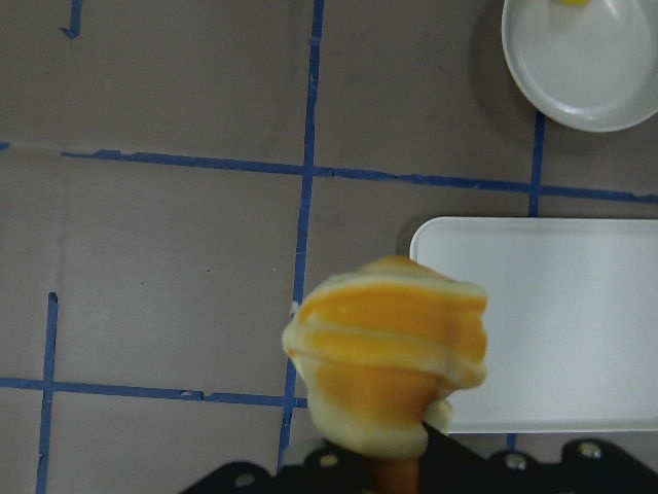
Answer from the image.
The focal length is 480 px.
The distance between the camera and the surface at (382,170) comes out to 488 mm.
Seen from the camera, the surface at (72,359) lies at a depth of 482 mm.
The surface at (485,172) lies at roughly 492 mm from the camera.
